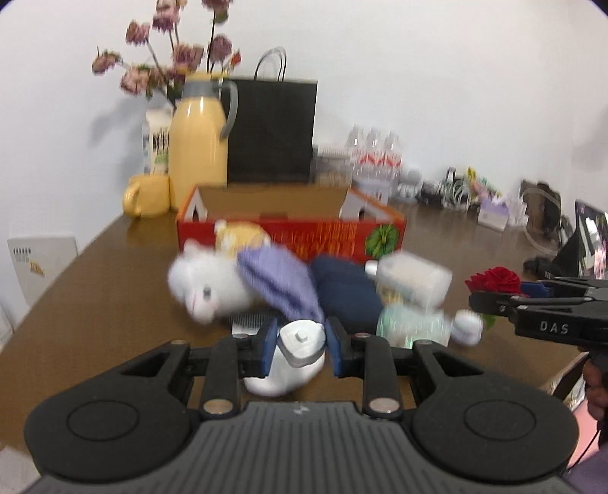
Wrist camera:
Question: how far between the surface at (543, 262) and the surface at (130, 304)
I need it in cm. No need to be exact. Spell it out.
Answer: seventy-one centimetres

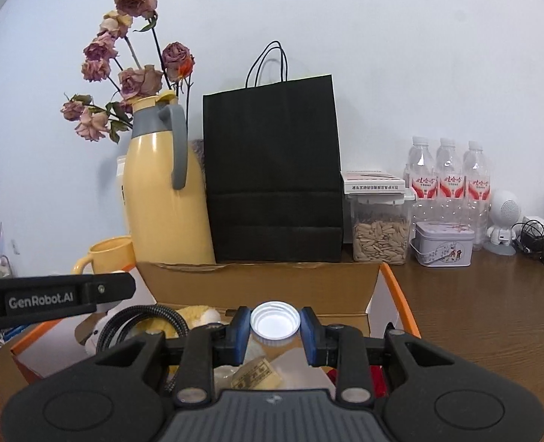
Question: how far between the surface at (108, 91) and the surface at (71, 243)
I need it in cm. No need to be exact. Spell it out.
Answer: fifty-seven centimetres

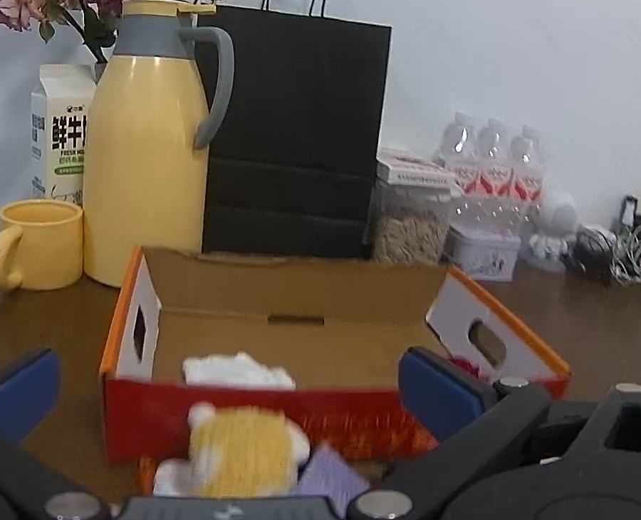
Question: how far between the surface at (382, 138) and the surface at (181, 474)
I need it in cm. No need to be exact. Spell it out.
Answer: sixty-four centimetres

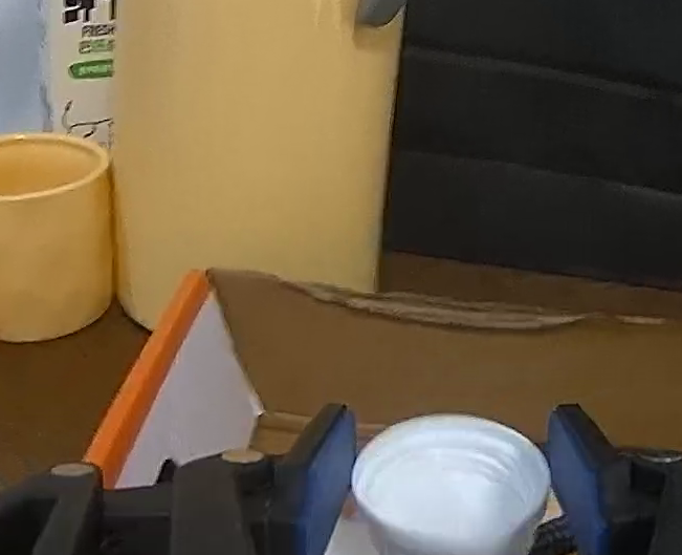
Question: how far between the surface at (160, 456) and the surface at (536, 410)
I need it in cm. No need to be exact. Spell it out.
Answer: sixteen centimetres

